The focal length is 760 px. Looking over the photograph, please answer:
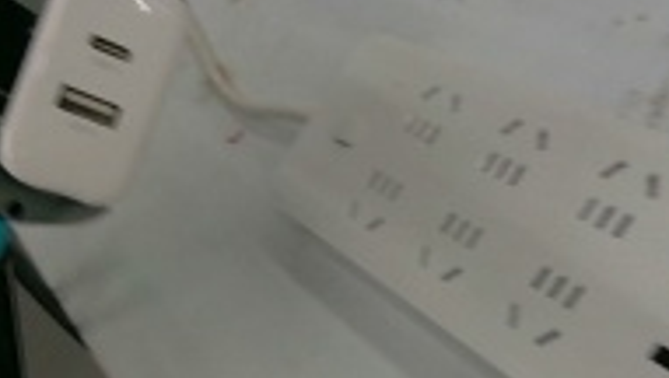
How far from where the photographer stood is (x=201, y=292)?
0.38 m

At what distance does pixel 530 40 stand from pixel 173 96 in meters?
0.24

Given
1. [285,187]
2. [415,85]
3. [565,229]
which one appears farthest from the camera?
[285,187]

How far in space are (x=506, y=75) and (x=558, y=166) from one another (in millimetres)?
78

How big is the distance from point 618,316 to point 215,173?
249 mm

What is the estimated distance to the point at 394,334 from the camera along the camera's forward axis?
0.963 feet

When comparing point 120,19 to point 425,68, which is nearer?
point 120,19

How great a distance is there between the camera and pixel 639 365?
0.20 m

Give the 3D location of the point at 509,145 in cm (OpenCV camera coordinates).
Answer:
(5.9, -1.4, 26.5)

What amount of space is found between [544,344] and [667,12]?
0.445 ft

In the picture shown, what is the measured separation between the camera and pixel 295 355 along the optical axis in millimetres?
320

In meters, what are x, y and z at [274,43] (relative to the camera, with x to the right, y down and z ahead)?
(-0.034, -0.081, 0.432)

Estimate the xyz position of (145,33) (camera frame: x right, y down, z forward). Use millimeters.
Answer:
(-40, -32, 159)

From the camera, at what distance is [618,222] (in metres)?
0.23

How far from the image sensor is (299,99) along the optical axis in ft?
1.30

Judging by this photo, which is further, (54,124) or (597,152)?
(597,152)

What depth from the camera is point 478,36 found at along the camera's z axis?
0.34 meters

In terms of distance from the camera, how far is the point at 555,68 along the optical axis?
304mm

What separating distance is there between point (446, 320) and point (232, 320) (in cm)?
13.7

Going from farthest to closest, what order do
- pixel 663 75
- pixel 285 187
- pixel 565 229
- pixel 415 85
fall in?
1. pixel 285 187
2. pixel 415 85
3. pixel 663 75
4. pixel 565 229

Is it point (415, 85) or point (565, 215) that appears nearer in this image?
point (565, 215)

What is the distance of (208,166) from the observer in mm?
422

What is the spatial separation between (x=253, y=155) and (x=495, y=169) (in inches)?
6.60
